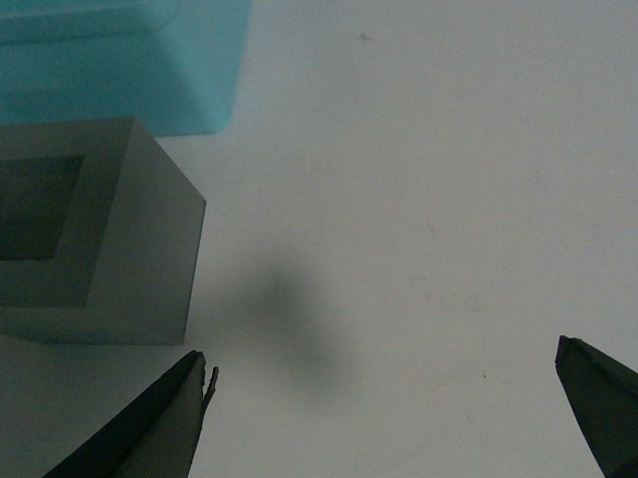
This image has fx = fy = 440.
Is the gripper going to be short of the slotted cube located at [82, 246] even after moving 2 inches in the direction it points?
yes
With a tolerance of 1.9 inches, is the gripper pointed at the slotted cube located at [82, 246]?
no
